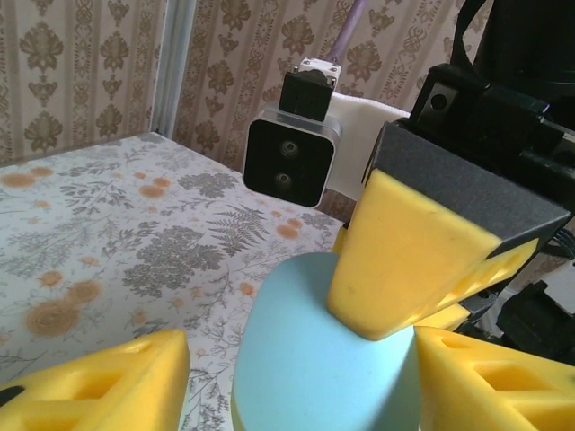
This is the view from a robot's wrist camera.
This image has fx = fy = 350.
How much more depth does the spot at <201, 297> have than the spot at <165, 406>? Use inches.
roughly 13.8 inches
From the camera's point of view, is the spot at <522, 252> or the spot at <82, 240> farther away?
the spot at <82, 240>
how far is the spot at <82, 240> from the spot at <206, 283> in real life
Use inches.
roughly 6.5 inches
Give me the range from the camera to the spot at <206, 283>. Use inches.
roughly 17.6 inches
